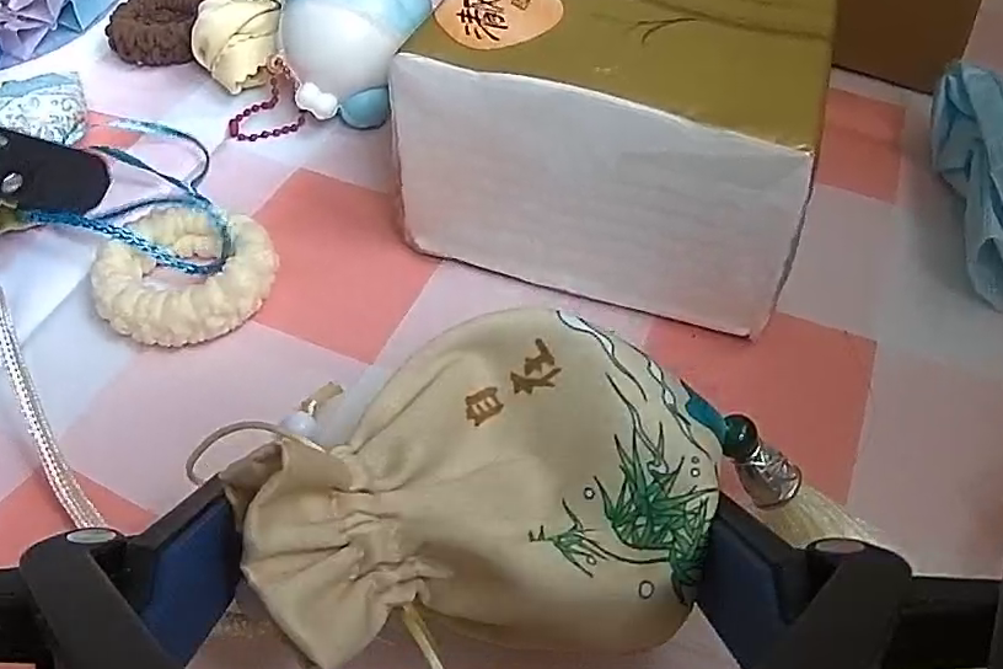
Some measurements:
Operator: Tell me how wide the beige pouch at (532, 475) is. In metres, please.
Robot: 0.046 m
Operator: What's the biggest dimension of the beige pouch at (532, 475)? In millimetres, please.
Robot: 67 mm
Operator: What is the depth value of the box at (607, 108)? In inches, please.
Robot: 7.3 in
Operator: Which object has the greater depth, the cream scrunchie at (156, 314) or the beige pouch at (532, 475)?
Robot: the cream scrunchie
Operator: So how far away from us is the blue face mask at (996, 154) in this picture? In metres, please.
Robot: 0.208 m
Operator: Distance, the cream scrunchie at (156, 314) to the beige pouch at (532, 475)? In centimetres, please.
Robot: 11.9 cm
